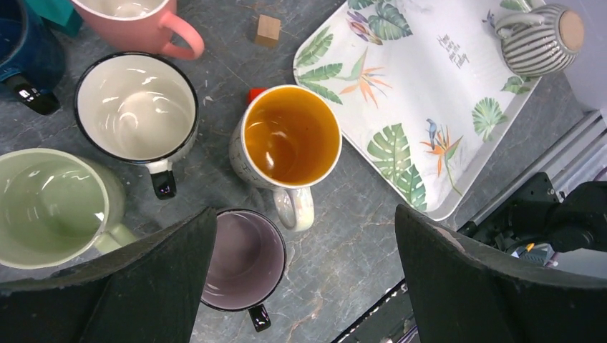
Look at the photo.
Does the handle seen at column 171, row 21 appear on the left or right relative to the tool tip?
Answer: left
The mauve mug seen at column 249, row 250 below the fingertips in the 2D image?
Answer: yes
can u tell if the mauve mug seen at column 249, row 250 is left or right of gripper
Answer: left
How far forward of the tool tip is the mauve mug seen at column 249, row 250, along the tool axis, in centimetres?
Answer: 7.6 centimetres
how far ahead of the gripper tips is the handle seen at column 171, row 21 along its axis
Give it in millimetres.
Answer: 180 millimetres
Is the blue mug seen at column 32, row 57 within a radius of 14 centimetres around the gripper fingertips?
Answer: no
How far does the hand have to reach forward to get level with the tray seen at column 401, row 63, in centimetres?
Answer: 31.1 centimetres
